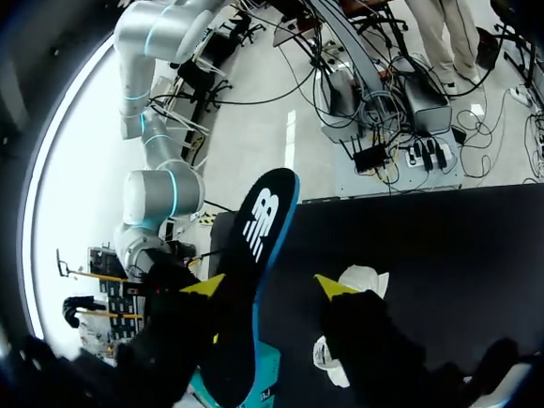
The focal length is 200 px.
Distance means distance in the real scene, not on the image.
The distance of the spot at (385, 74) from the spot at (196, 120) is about 3.30 m.
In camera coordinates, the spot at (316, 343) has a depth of 0.25 m.
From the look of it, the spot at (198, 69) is 2.34 m from the camera.
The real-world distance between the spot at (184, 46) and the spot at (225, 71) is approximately 3.78 m.
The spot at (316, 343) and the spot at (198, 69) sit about 3.29 m from each other.
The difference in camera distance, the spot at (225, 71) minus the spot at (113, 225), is 1.01 m.
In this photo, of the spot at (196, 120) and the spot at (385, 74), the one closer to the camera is the spot at (385, 74).
